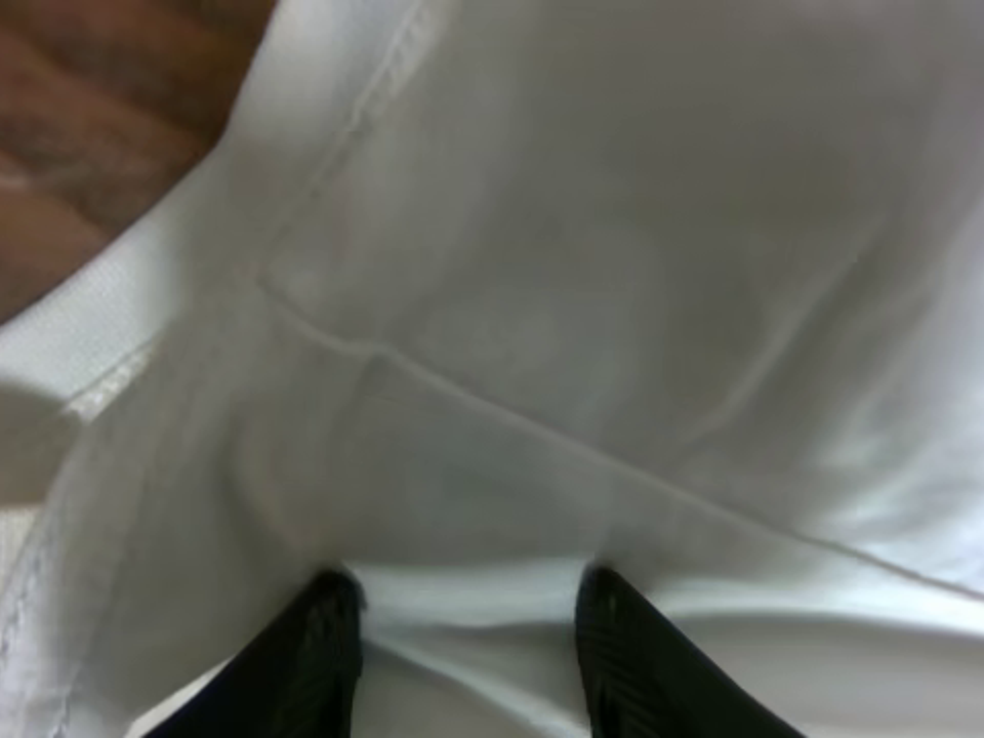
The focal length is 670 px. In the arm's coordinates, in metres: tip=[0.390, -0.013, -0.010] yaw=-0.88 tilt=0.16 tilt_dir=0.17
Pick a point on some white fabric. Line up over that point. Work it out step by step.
White fabric: pixel (620, 279)
Where the gripper would land: (463, 605)
Gap right in the image ≈ 0.019 m
Gap up in the image ≈ 0.047 m
Image right, in the arm's axes = (cos(yaw), sin(yaw)) = (cos(-0.88), sin(-0.88)) = (0.637, -0.771)
Image up, in the arm's axes = (-sin(yaw), cos(yaw)) = (0.771, 0.637)
Move = gap right × image right + gap up × image up = 0.019 × (0.637, -0.771) + 0.047 × (0.771, 0.637) = (0.048, 0.015) m
Goal = tip + move = (0.390, -0.013) + (0.048, 0.015) = (0.438, 0.002) m
Length of the move = √(0.048² + 0.015²) = 0.050 m
Lined up already (within 0.02 m)? 0.050 ≥ 0.02, so no
